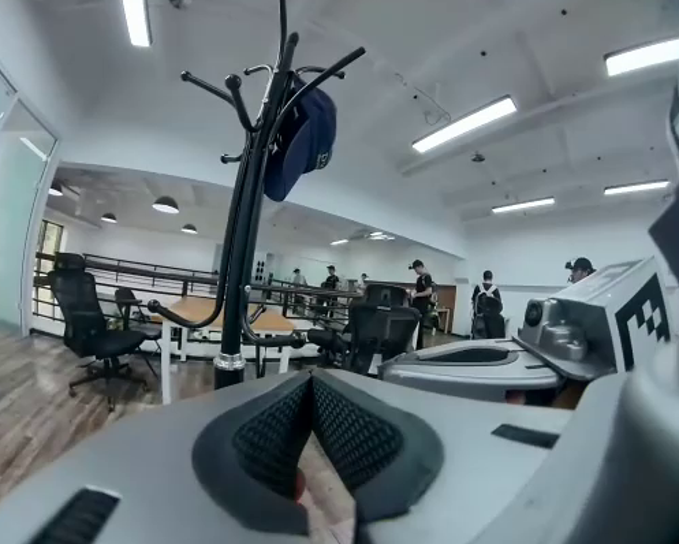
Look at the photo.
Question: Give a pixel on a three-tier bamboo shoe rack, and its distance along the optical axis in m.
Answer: I don't see a three-tier bamboo shoe rack.

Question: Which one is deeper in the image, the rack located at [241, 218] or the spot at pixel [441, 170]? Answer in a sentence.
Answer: Out of the spot at pixel [441, 170] and the rack located at [241, 218], the one further from the camera is the spot at pixel [441, 170].

